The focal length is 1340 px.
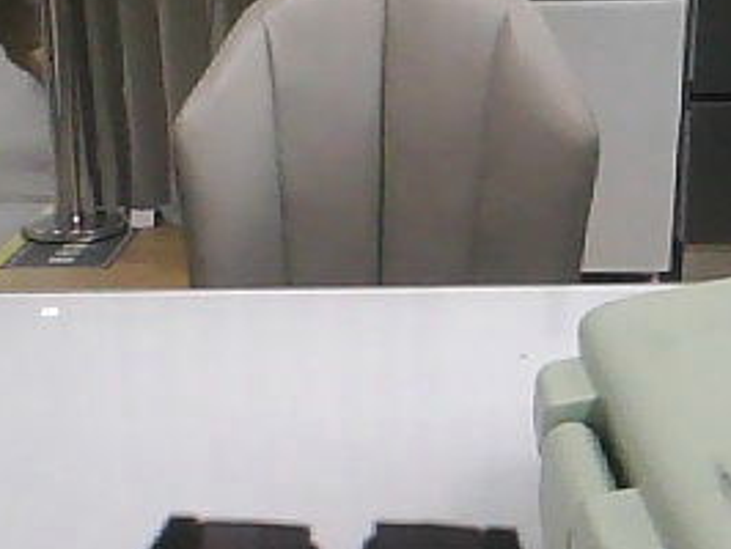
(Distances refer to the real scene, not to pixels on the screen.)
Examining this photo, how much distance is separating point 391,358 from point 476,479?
0.578 feet

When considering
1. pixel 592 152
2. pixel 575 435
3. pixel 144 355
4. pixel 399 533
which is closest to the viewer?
pixel 399 533

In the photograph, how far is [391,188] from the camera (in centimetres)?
164.3

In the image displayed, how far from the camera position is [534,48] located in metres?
1.562

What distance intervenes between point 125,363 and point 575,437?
1.280 ft

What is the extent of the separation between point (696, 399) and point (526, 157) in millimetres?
1107

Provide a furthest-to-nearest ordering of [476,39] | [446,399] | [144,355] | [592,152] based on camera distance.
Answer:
[476,39] → [592,152] → [144,355] → [446,399]

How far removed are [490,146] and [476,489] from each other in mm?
986

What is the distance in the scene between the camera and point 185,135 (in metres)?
1.526

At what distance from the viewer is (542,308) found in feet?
2.936

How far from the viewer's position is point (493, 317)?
87.8 cm

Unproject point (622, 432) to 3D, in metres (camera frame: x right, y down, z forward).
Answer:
(0.087, 0.054, 0.459)

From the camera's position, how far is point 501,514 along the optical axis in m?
0.604

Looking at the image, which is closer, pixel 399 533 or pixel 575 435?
pixel 399 533

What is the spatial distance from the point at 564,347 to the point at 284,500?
0.848 feet

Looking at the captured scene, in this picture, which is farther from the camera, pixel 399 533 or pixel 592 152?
pixel 592 152

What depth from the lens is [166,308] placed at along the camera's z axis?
911 millimetres

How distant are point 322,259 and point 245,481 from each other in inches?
39.45

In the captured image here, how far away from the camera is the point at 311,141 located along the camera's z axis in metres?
1.617

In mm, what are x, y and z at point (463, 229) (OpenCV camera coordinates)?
(116, -54, 1609)

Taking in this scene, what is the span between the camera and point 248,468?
65.9cm

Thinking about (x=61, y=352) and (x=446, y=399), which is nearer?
(x=446, y=399)

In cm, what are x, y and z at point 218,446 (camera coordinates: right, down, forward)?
(-7.5, 8.8, 68.5)
